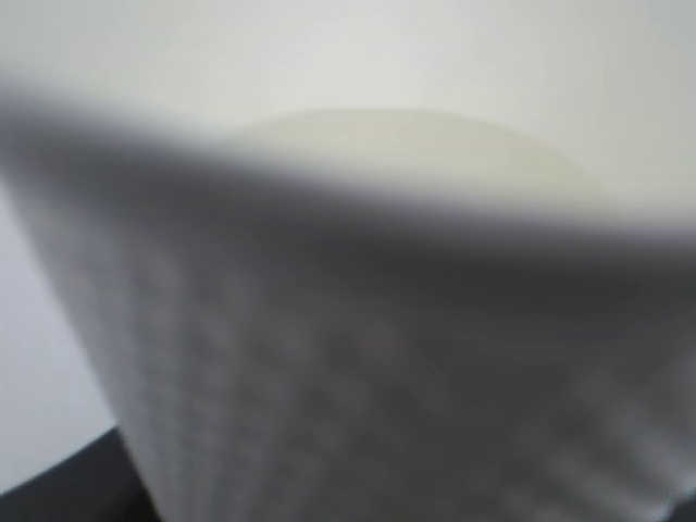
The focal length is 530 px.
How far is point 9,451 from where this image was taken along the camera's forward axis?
16.0 cm

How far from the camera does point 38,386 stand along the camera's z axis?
0.179 metres

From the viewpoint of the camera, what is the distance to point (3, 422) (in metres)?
0.168

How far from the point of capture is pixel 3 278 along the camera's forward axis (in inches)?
8.76

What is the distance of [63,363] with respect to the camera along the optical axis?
0.186m

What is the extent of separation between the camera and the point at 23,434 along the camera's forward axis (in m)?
0.165

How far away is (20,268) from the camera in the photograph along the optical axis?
22.8 cm

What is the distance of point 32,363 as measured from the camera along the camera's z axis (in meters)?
0.187
